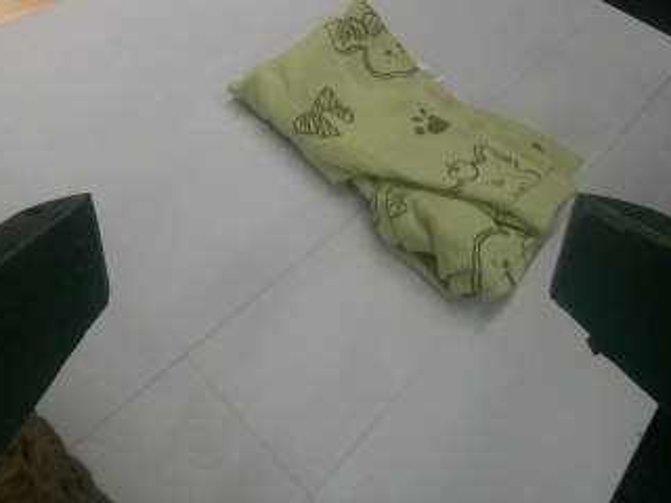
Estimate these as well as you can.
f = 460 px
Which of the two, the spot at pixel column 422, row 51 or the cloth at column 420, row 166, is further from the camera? Looks like the spot at pixel column 422, row 51.
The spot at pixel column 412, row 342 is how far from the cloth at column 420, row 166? Best guess: 107mm.
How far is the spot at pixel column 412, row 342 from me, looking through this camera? Somewhere near 260mm.
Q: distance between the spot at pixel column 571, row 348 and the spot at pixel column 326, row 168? It comes to 182mm.
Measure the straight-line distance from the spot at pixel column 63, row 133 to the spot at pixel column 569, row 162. Roughly 339mm in a straight line.
